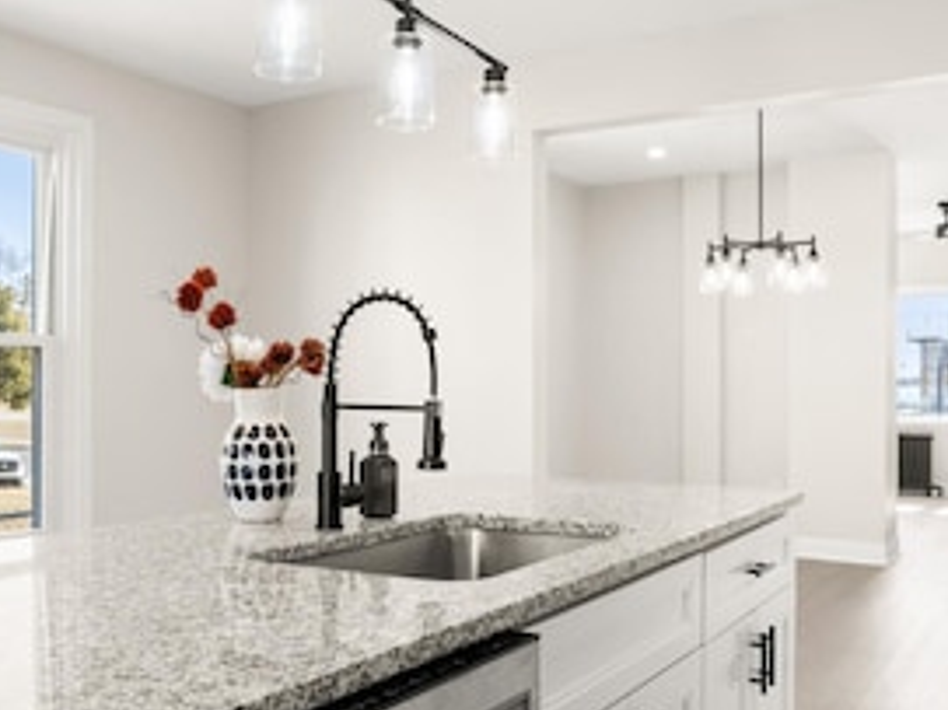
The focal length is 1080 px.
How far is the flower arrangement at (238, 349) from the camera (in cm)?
213.7
